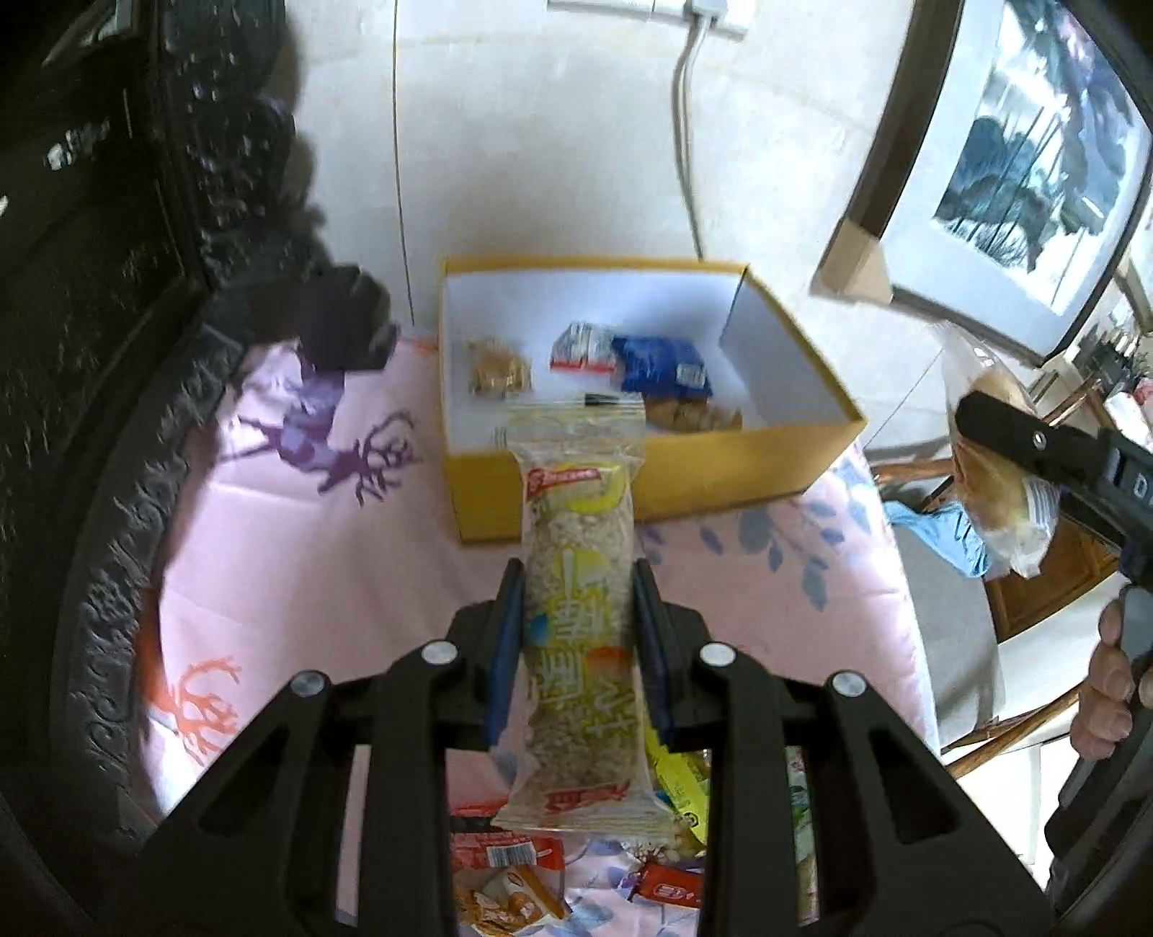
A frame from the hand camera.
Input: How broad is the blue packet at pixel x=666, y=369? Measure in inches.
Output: 3.3 in
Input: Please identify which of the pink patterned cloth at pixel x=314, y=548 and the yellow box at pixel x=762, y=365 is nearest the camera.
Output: the pink patterned cloth
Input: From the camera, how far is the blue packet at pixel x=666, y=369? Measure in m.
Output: 0.420 m
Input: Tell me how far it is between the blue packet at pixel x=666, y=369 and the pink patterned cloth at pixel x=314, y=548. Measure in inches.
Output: 14.1 in
